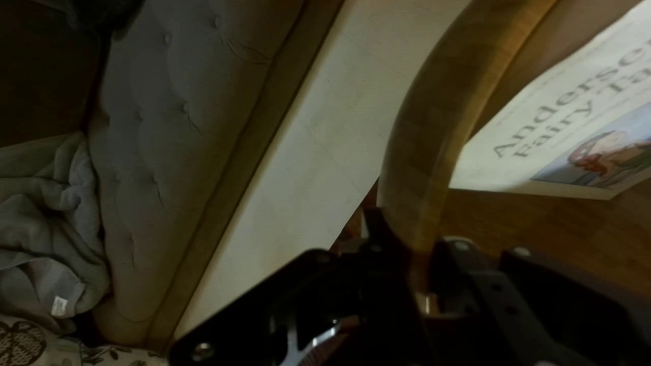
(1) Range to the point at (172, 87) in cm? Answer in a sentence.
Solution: The depth is 66.8 cm.
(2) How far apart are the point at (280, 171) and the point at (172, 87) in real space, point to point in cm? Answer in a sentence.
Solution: The distance is about 24.4 cm.
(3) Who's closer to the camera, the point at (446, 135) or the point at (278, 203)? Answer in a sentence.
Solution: Pretty sure it's the point at (446, 135).
